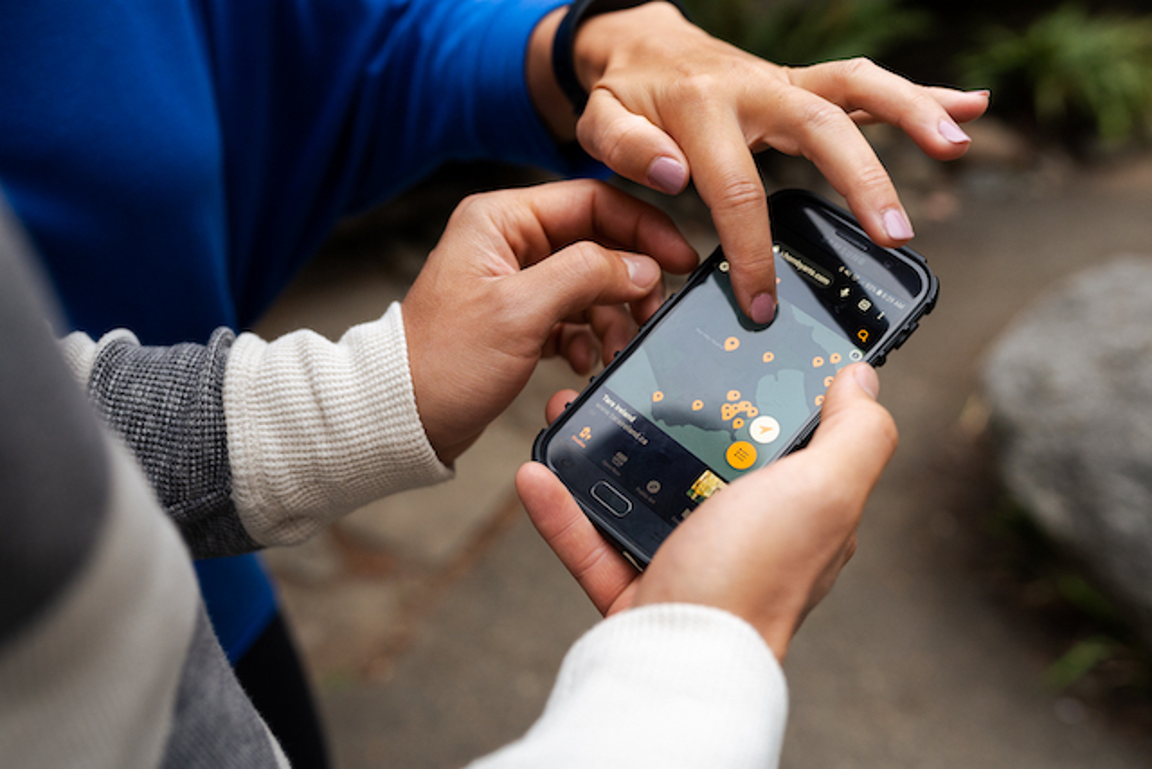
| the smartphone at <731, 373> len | 0.149 m |
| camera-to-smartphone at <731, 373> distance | 0.365 m |
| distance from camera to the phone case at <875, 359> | 0.346 m |
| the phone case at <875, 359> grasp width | 0.068 m |
